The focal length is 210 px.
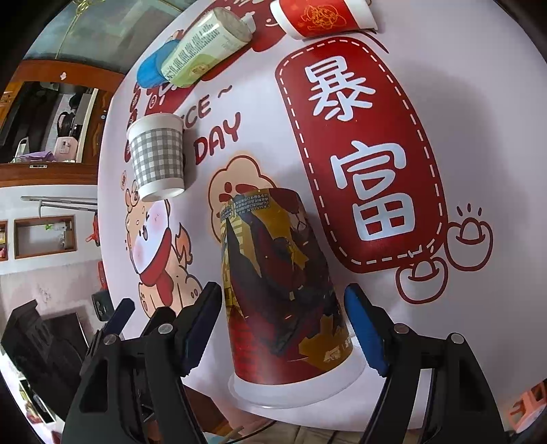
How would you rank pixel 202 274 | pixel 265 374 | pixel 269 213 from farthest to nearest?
pixel 202 274 > pixel 269 213 > pixel 265 374

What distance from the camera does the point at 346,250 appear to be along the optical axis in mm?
146

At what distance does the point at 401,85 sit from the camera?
0.11 meters

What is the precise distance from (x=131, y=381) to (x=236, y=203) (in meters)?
0.13

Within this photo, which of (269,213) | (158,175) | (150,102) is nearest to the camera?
(269,213)

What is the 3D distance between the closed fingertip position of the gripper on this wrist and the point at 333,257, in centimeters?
4.6

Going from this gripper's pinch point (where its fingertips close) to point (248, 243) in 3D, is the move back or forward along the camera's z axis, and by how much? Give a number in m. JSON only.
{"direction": "back", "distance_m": 0.021}

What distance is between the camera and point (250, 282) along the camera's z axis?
10.2 cm

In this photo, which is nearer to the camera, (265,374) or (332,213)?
(265,374)

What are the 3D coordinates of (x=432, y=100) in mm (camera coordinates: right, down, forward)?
(112, -100, 102)

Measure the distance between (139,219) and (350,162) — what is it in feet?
1.05

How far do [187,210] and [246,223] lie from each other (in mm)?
143

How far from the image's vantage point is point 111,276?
0.41m

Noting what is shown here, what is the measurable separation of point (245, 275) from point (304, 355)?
50 millimetres

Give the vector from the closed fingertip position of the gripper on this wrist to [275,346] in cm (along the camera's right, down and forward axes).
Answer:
(-0.5, 1.7, -3.9)

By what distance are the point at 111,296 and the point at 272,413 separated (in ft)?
1.77

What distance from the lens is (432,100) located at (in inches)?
4.04

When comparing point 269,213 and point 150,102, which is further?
point 150,102

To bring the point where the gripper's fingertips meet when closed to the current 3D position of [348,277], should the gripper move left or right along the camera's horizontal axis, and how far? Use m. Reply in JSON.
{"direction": "right", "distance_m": 0.046}

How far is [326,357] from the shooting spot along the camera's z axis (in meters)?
0.09

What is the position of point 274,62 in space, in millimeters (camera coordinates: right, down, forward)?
(-9, -173, 158)

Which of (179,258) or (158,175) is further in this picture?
(179,258)

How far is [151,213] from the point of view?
26.4cm

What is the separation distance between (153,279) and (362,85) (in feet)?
1.17

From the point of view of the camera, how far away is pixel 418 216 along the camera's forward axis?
120 millimetres

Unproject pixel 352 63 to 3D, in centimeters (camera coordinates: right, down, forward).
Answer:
(5.8, -14.5, 12.6)

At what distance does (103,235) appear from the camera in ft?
1.38
